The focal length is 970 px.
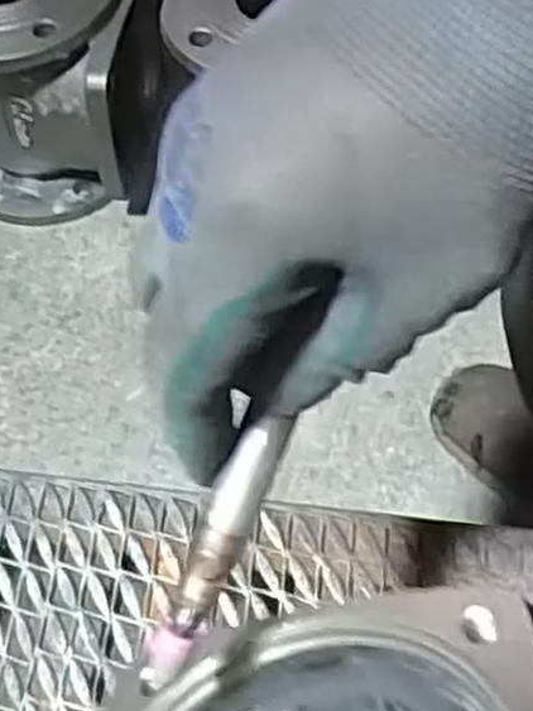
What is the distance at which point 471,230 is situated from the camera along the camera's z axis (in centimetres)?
21.5

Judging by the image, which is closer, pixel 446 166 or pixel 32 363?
pixel 446 166

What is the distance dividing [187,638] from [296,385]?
81 millimetres

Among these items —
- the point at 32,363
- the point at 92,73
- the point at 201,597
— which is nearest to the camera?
the point at 201,597

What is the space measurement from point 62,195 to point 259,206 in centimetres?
65.7

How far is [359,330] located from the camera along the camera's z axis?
236 mm

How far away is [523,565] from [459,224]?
0.327m

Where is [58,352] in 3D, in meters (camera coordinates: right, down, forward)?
(-0.169, -0.002, 0.778)

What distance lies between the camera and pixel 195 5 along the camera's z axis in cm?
68.4

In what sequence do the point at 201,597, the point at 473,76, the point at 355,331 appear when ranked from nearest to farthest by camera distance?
the point at 473,76 → the point at 355,331 → the point at 201,597

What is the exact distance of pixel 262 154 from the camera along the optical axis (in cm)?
20.9

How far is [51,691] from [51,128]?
17.70 inches

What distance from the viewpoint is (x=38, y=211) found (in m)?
0.830

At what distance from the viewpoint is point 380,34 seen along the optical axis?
0.205 metres

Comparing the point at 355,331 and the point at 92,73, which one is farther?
the point at 92,73

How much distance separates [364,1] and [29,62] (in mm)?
526

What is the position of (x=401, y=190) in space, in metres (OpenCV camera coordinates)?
(0.028, -0.035, 0.205)

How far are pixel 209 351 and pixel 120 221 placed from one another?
62.9 cm

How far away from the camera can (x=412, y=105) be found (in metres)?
0.202

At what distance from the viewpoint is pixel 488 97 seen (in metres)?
0.202

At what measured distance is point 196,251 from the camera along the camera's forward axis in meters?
0.221

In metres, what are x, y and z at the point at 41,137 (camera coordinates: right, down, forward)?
(-0.181, -0.176, 0.762)

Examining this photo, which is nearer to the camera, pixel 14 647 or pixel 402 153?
pixel 402 153
